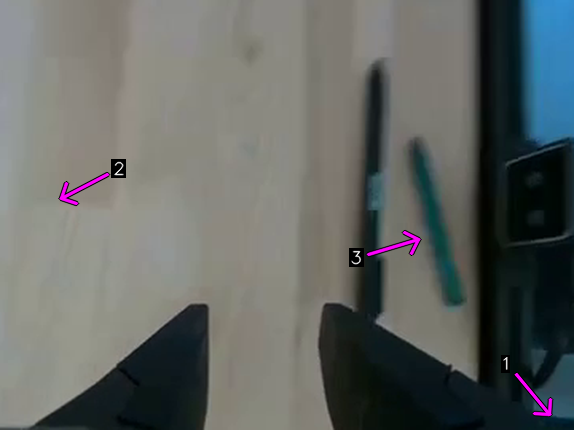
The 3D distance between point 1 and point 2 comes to 27 cm.
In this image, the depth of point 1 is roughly 28 cm.
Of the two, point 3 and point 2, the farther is point 3.
